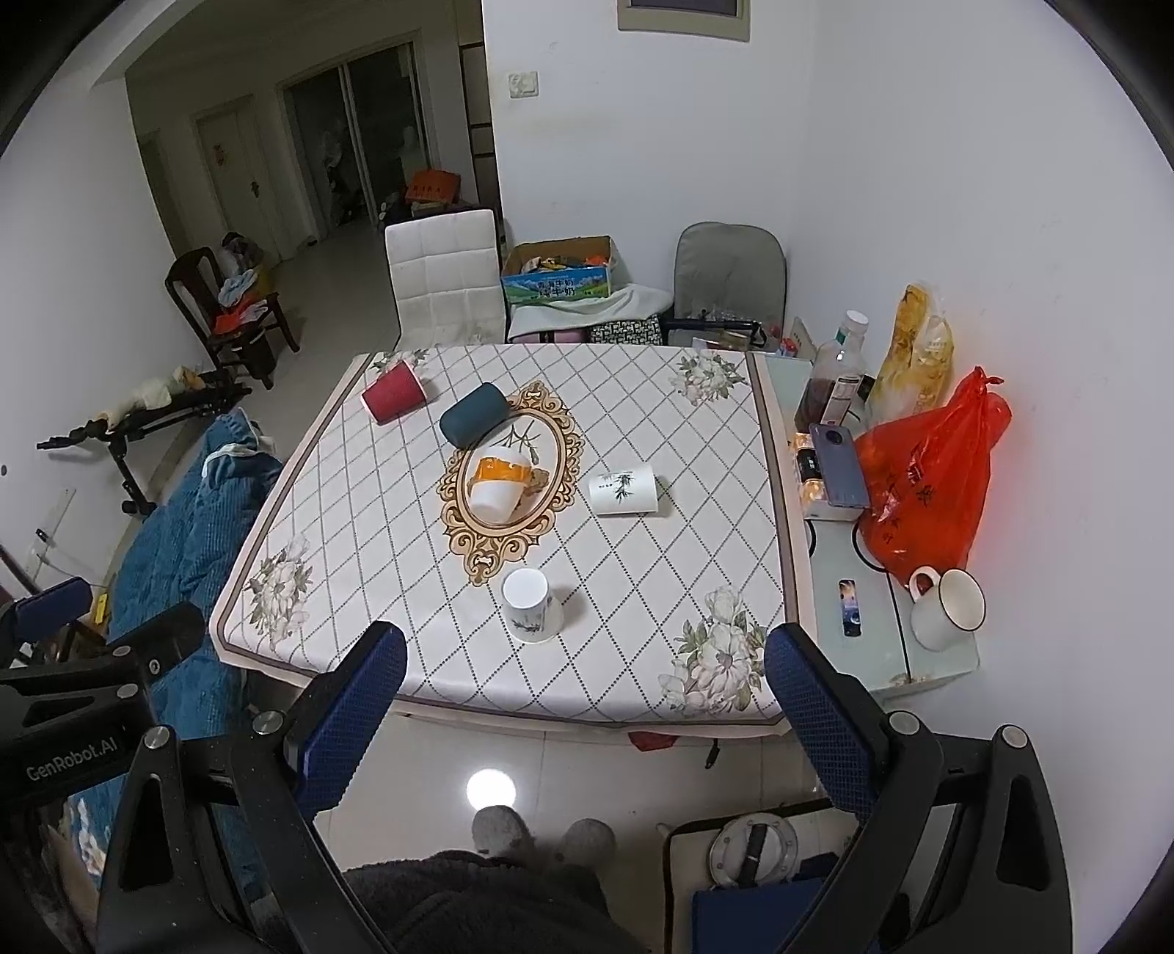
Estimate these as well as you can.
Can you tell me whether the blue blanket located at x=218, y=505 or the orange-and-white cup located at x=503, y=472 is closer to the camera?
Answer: Going with the orange-and-white cup.
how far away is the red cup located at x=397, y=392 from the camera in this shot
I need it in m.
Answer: About 0.797 m.
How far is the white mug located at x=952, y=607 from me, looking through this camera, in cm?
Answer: The depth is 46.2 cm.
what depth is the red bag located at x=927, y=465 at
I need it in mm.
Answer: Estimated at 501 mm.
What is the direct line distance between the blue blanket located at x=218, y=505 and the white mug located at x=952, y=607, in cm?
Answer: It comes to 166.9 cm.
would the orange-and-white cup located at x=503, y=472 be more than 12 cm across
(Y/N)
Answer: N
